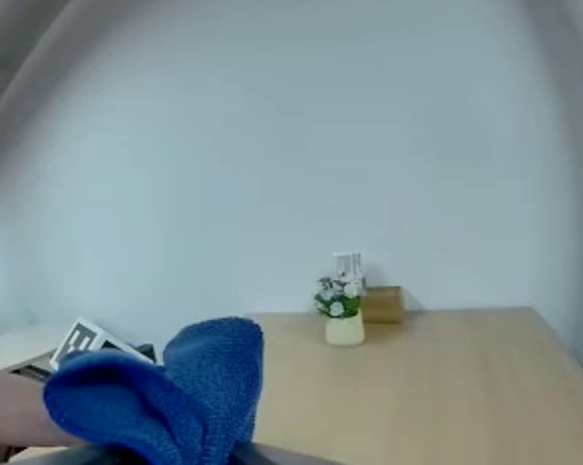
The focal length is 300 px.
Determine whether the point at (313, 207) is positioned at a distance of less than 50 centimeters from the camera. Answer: No
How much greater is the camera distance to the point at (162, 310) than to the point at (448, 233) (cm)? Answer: 43.3
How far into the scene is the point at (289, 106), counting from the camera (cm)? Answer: 108.9
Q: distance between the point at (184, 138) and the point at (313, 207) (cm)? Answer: 63.0
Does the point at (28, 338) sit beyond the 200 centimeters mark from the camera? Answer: No
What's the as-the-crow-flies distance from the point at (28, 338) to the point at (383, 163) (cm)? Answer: 186.0
